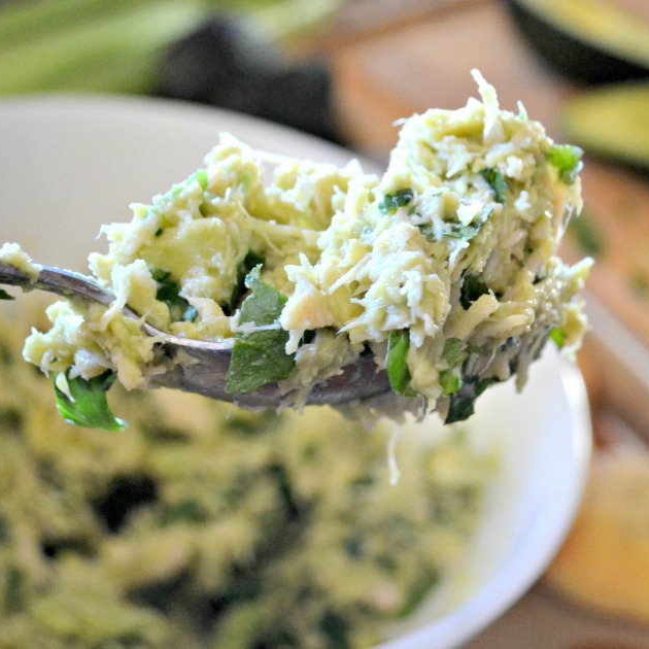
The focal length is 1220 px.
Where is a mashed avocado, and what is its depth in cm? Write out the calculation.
Position in the image: (345, 266)
Edge pixels: (48, 310), (578, 211)
Size in the image = √((578 − 48)² + (310 − 211)²) = 539 px
True size ≈ 9.9 cm
Distance from the camera = focal length × true size ÷ size in the image = 1220 × 9.9 ÷ 539 = 22.4 cm
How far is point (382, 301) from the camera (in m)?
0.213
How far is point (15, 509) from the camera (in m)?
0.284
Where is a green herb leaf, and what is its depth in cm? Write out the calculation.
Position in the image: (259, 345)
Edge pixels: (252, 390), (261, 266)
Size in the image = √((261 − 252)² + (390 − 266)²) = 124 px
True size ≈ 2.2 cm
Distance from the camera = focal length × true size ÷ size in the image = 1220 × 2.2 ÷ 124 = 21.6 cm
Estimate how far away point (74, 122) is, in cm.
31.3
